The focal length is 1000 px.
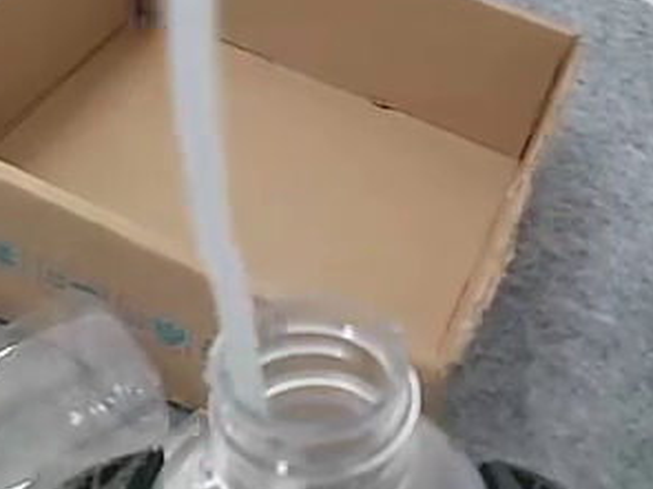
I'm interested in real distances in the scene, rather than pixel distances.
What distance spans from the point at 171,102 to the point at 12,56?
0.057 m

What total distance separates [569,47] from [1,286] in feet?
0.621

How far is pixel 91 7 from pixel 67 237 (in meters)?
0.136

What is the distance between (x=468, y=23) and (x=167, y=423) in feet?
0.562

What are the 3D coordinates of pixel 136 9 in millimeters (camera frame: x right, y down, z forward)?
(-70, -87, 372)

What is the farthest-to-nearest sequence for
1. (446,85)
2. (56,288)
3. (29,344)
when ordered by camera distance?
1. (446,85)
2. (56,288)
3. (29,344)

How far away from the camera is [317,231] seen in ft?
1.026

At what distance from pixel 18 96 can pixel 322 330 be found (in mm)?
229

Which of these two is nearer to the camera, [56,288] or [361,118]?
[56,288]

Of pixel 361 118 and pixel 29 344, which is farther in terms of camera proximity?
pixel 361 118

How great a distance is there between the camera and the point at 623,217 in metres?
0.347

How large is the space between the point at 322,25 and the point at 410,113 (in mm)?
44

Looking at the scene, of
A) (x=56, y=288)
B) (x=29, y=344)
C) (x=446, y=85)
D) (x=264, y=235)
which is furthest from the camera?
(x=446, y=85)

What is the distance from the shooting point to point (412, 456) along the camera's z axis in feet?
0.366

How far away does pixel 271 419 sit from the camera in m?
0.107

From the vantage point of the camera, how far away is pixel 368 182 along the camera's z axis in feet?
1.093

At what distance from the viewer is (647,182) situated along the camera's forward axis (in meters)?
0.364

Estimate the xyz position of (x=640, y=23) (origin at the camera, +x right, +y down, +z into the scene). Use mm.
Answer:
(139, -97, 445)

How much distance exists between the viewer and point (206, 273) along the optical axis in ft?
0.730

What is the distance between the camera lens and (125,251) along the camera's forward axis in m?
0.227

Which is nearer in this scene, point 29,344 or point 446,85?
point 29,344

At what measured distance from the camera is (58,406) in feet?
0.728

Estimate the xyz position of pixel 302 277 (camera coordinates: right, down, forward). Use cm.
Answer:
(-0.7, 1.0, 29.8)
